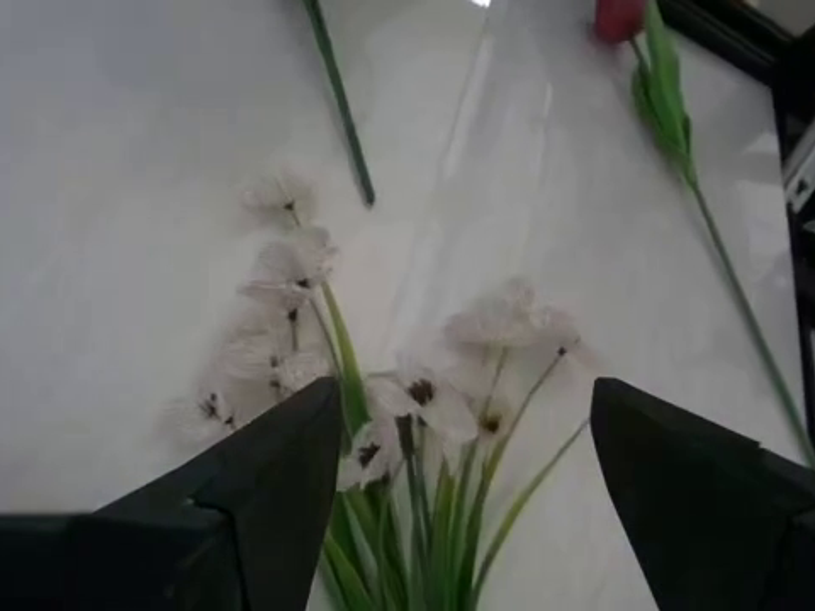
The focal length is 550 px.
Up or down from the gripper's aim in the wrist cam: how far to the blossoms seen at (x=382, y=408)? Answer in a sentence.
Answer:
Seen from the wrist camera, the blossoms seen at (x=382, y=408) sit off the gripper axis vertically, at 4.5 centimeters down.
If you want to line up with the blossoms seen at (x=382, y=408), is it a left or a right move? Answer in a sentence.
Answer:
Horizontally, the blossoms seen at (x=382, y=408) are offset from the gripper to the left.
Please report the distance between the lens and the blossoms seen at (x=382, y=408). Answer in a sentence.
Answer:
The depth at the blossoms seen at (x=382, y=408) is 19.8 centimeters.
